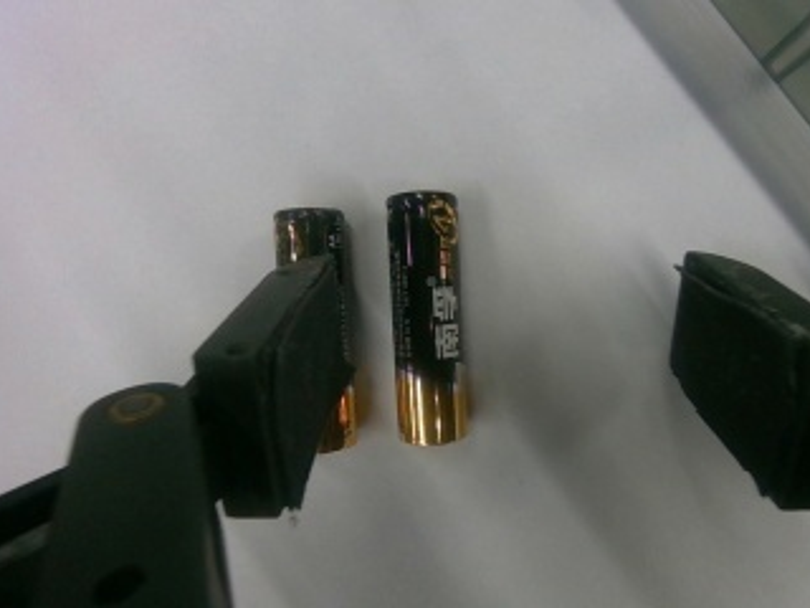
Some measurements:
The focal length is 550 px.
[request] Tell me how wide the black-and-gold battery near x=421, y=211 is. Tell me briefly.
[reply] To grasp the black-and-gold battery near x=421, y=211, the gripper must open about 13 millimeters.
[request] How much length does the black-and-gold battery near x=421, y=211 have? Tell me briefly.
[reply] Judging from the image, the black-and-gold battery near x=421, y=211 is about 49 millimeters long.
